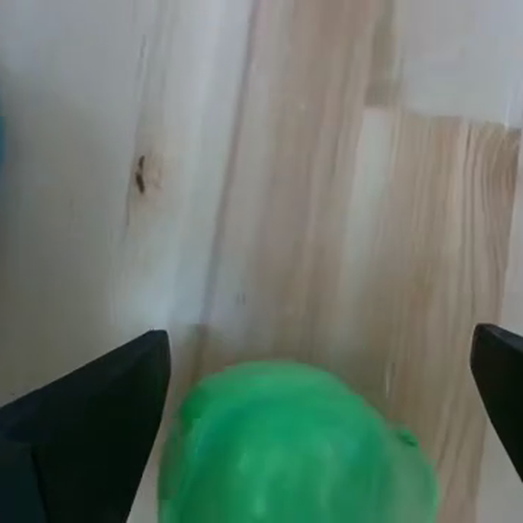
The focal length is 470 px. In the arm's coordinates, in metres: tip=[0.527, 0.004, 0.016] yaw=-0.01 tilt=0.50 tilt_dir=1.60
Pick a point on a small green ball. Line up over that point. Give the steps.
Small green ball: at (292, 445)
Where the gripper would land: (314, 347)
Gap right in the image ≈ -0.007 m
Gap up in the image ≈ -0.020 m
Image right, in the arm's axes = (cos(yaw), sin(yaw)) = (cos(-0.01), sin(-0.01)) = (1.000, -0.010)
Image up, in the arm's axes = (-sin(yaw), cos(yaw)) = (0.010, 1.000)
Move = gap right × image right + gap up × image up = -0.007 × (1.000, -0.010) + (-0.020) × (0.010, 1.000) = (-0.007, -0.020) m
New position = tip + move = (0.527, 0.004) + (-0.007, -0.020) = (0.520, -0.016) m
Distance to move = √((-0.007)² + (-0.020)²) = 0.021 m
Lined up before the move (within 0.02 m)? 0.021 ≥ 0.02, so no
